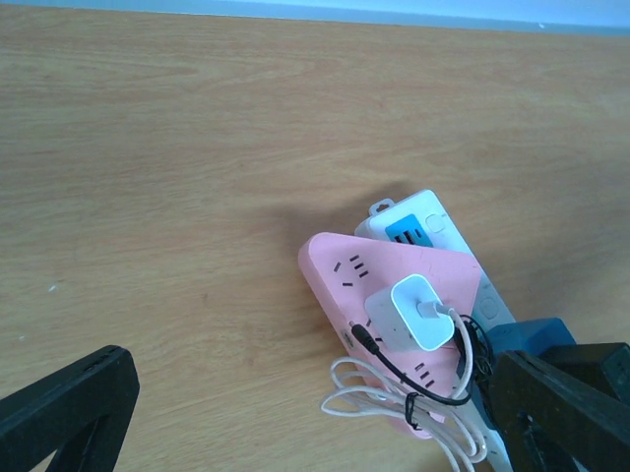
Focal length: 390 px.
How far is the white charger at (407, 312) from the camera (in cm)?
20.6
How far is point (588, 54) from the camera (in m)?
0.550
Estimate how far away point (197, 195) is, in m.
0.310
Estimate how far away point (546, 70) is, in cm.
50.8
